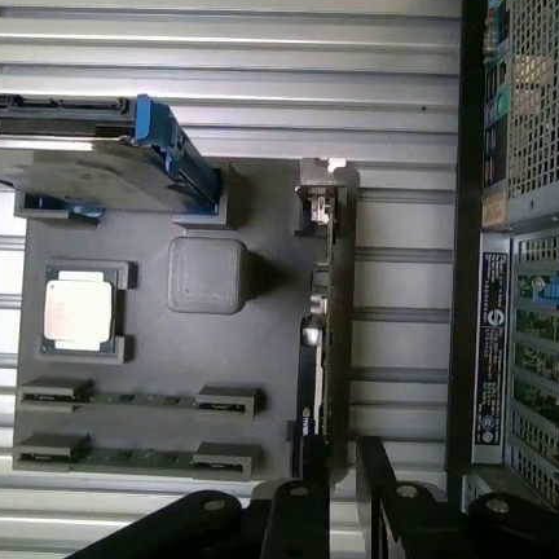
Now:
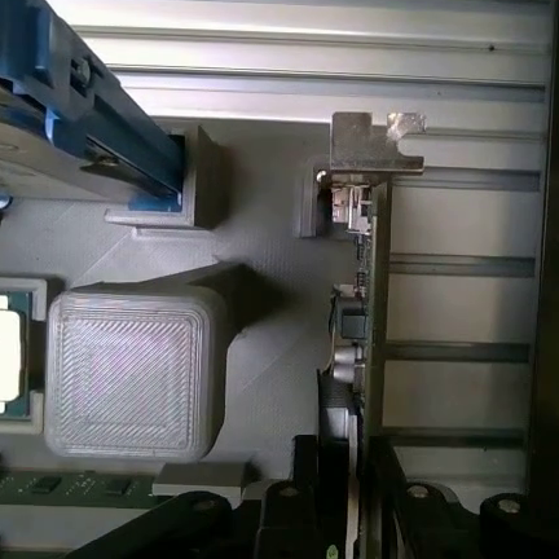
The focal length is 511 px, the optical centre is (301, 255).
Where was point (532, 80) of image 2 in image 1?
[450, 129]
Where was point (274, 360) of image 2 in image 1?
[277, 318]
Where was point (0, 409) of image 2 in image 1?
[96, 347]
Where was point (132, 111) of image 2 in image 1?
[196, 156]
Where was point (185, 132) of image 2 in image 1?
[221, 167]
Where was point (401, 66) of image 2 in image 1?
[362, 121]
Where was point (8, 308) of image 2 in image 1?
[103, 281]
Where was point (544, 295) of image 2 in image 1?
[457, 272]
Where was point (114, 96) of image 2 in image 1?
[189, 148]
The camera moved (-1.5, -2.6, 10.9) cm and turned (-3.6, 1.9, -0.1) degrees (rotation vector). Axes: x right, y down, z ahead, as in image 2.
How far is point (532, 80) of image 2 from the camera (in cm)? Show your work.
Same point in image 1: (450, 129)
Lens distortion: small
With the camera's turn undone = (450, 129) rotated by (3.6, -1.9, 0.1) degrees = (434, 96)
Shift in x = 434 - 532 = -98 px
Pixels from centre = 434 - 301 = 133 px
Depth = (focal length * move right - pixels from centre * move ahead) / shift = (511 * (-1.5) - 133 * 10.9) / (-98) = (-766.5 - 1449.7) / (-98) = -2216.2 / (-98) = 22.6 cm
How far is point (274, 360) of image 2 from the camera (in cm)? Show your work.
Same point in image 1: (277, 318)
Lens distortion: small
With the camera's turn undone = (277, 318) rotated by (3.6, -1.9, 0.1) degrees = (260, 286)
Shift in y = 286 - 360 = -74 px
Pixels from centre = 286 - 255 = 31 px
Depth = (focal length * move down - pixels from centre * move ahead) / shift = (511 * (-2.6) - 31 * 10.9) / (-74) = (-1328.6 - 337.9) / (-74) = -1666.5 / (-74) = 22.5 cm
